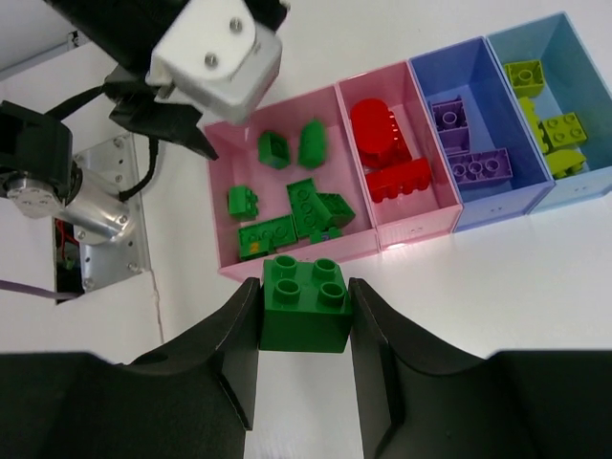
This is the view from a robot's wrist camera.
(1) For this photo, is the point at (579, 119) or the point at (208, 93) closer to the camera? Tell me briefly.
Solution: Going with the point at (208, 93).
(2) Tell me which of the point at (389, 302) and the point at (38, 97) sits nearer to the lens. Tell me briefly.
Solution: Going with the point at (389, 302).
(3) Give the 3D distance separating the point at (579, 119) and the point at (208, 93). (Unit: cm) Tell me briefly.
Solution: 36.6 cm or so.
